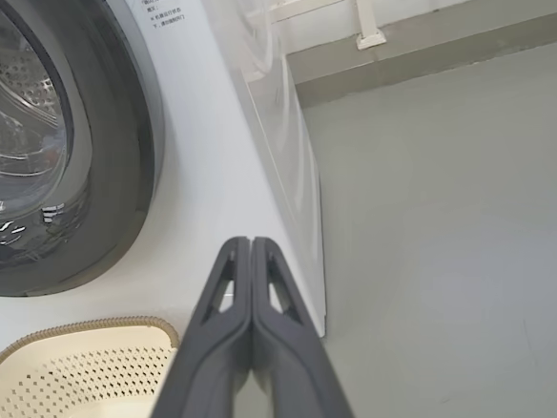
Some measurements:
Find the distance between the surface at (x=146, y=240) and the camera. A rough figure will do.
approx. 51 centimetres

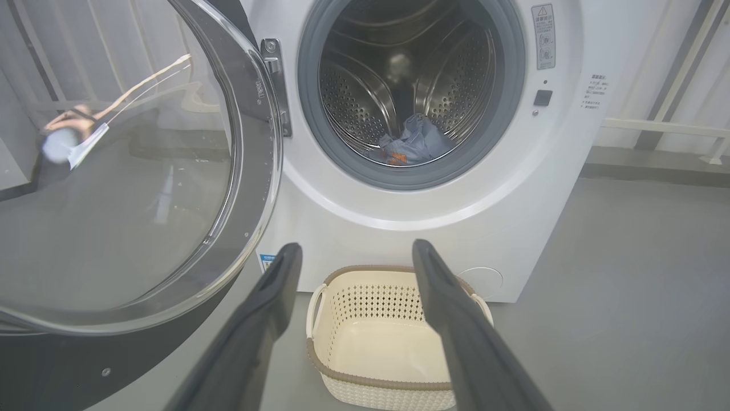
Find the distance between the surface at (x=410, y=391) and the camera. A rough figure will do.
approx. 35 centimetres

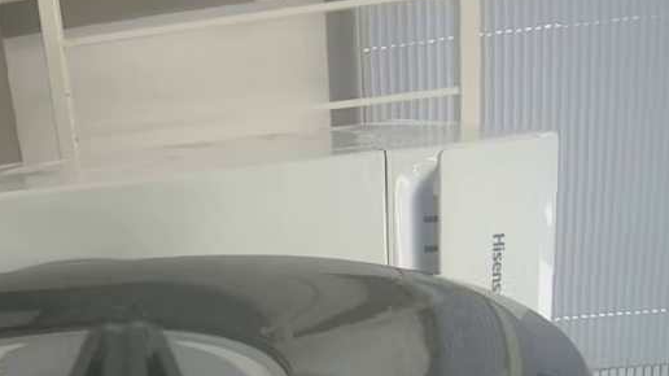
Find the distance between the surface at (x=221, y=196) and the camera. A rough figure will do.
approx. 44 centimetres

